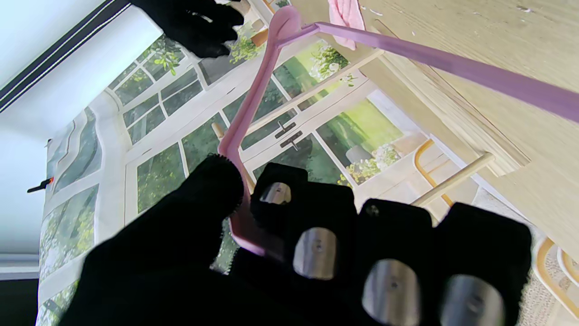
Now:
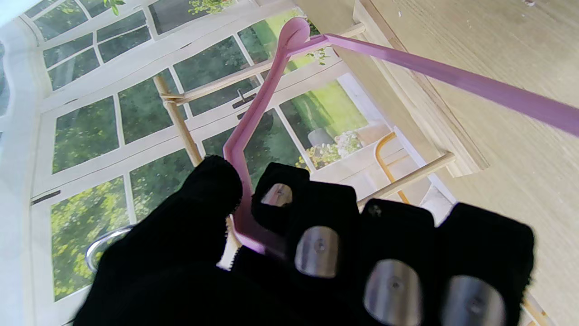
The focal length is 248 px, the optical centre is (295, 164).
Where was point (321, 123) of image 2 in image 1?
[357, 141]
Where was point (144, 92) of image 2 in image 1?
[201, 135]
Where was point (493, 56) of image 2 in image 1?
[506, 59]
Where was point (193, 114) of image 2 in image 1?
[243, 148]
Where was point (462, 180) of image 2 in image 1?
[507, 179]
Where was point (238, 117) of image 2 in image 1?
[281, 145]
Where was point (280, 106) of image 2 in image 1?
[317, 130]
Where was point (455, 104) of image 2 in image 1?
[483, 106]
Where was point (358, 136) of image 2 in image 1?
[395, 148]
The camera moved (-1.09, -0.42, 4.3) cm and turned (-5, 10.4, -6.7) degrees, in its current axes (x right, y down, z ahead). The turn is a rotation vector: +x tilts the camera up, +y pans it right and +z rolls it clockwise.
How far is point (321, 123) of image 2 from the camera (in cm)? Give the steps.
Match in image 1: (357, 141)
Lens distortion: small
Corrected for the turn = (357, 141) rotated by (5, -10.4, 6.7) degrees = (315, 125)
Parallax in x = 315 − 321 = -6 px, too small to triangulate
Depth ≈ 64.2 cm
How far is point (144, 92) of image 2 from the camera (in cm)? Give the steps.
Match in image 1: (201, 135)
Lens distortion: small
Corrected for the turn = (201, 135) rotated by (5, -10.4, 6.7) degrees = (149, 94)
Parallax in x = 149 − 144 = 5 px, too small to triangulate
Depth ≈ 73.9 cm
